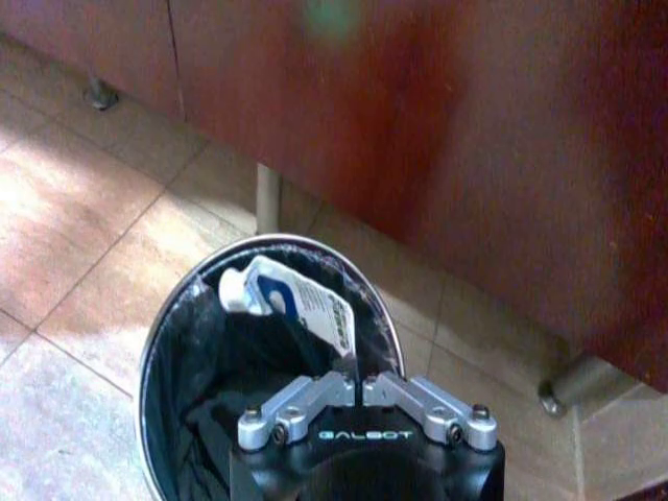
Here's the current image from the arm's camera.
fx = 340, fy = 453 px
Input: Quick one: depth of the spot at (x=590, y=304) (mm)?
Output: 440 millimeters
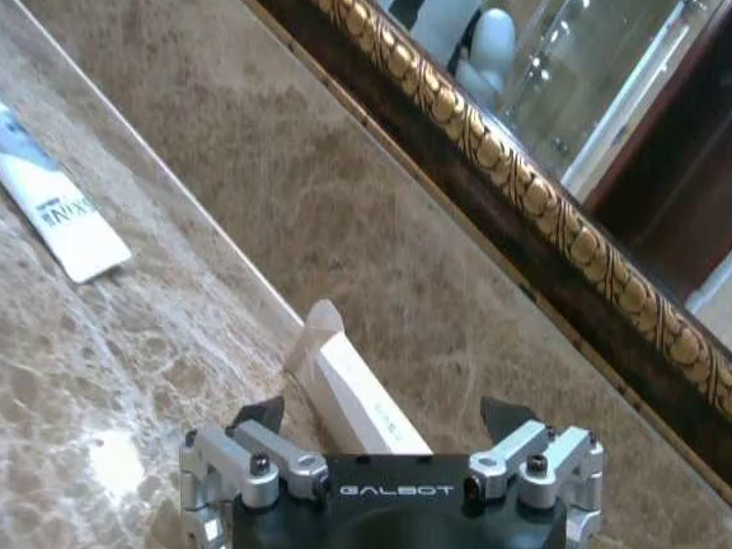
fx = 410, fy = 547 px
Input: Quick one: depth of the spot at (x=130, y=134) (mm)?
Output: 350 millimeters
